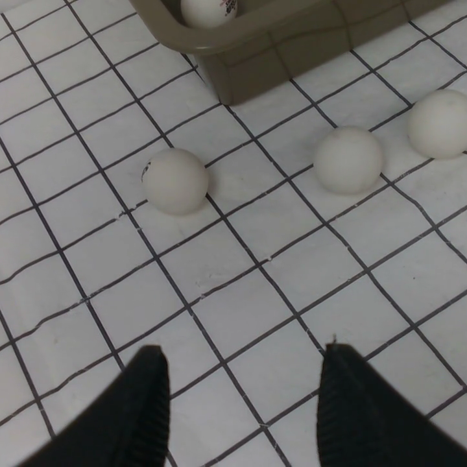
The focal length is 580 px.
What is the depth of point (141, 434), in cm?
8.9
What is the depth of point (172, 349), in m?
0.32
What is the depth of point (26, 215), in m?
0.38
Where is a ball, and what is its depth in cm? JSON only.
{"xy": [442, 127], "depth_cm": 34.0}
